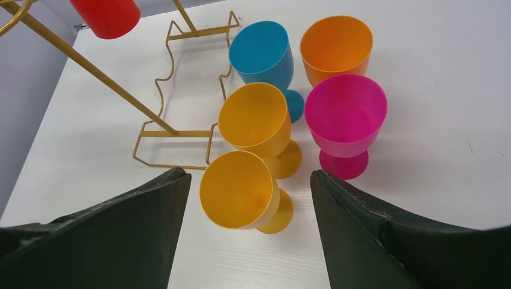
Would a hand coming straight in from the right edge of the frame pass the yellow cup at (254, 120)'s horizontal position before reaching the pink cup at (344, 111)'s?
=> no
Say someone nudges the orange cup at (335, 43) straight toward the middle of the picture. Would it slide right or left?
=> left
If something is placed just left of the pink cup at (344, 111) in the picture, is it on the side of the pink cup at (344, 111) that faces the yellow cup at (254, 120)?
=> yes
